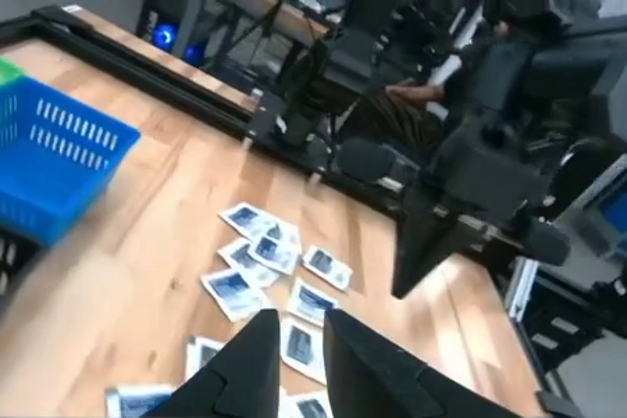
**Question:** Is the gripper going to be short of the blue bin seen at (20, 153) even after moving 0.2 metres in the direction it points? Write 1 for yes and 0 for no.
**Answer:** 1

**Question:** Sideways distance, fingertips to the blue bin seen at (20, 153)? Measure in m.
**Answer:** left by 0.225

**Question:** In the wrist-mounted camera's picture, how far above or below the tool's aim does the blue bin seen at (20, 153) appear? Measure in m.
**Answer:** up by 0.004

